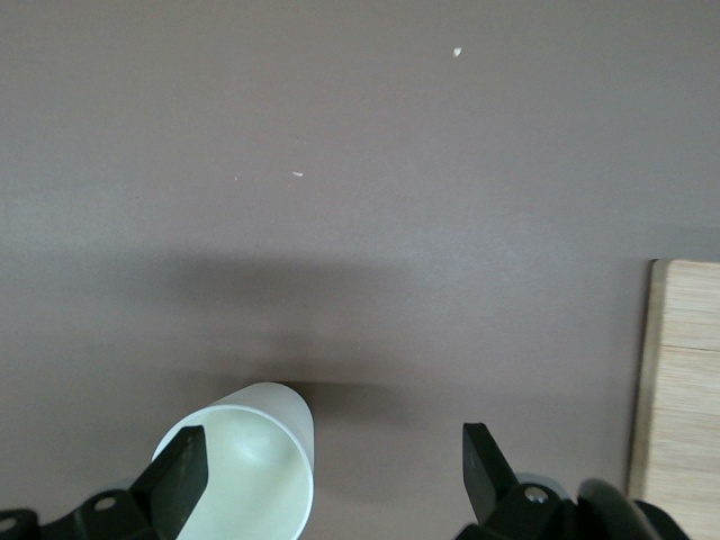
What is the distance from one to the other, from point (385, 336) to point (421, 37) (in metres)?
0.19

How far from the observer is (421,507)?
273 mm

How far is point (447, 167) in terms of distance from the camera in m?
0.27

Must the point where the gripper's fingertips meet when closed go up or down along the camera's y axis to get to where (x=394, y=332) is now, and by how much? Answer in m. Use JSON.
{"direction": "up", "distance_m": 0.022}

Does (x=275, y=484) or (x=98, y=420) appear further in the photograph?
(x=98, y=420)

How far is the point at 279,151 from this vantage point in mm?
273

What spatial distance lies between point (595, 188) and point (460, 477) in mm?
201

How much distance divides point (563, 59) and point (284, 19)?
17.7 cm

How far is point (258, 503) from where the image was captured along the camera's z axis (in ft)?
0.78

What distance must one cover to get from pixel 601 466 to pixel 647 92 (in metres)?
0.24

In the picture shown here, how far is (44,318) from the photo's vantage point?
274mm

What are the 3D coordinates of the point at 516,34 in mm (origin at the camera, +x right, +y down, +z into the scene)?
(97, -149, 271)

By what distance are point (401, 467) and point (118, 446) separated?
18.0cm

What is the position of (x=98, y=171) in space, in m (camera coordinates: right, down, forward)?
(-0.168, -0.064, 0.274)

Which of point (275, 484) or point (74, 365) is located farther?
point (74, 365)

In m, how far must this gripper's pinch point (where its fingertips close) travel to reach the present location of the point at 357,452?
0.12

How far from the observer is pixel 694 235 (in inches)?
10.66

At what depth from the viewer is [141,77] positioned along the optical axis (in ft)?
0.90

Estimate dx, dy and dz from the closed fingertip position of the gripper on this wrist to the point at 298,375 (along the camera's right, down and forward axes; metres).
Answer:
(-0.029, 0.005, 0.110)

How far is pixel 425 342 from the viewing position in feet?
0.90

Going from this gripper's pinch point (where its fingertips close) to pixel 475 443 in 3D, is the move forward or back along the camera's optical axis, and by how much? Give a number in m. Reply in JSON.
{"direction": "back", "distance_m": 0.034}

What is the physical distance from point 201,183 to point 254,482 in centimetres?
18.4

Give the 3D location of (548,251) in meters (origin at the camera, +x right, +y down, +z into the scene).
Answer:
(0.116, -0.013, 0.272)

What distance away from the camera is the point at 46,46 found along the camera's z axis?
274 millimetres

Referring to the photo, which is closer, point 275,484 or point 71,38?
point 275,484
